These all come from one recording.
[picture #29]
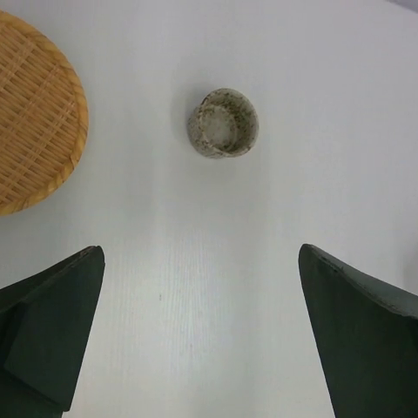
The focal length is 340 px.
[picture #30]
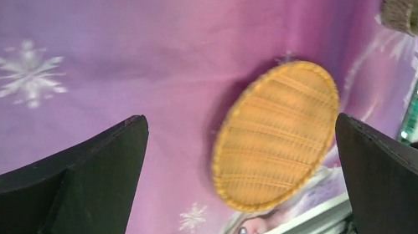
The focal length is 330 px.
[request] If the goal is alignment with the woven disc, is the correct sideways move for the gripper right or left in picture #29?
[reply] Left
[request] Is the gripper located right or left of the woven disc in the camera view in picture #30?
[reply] Left
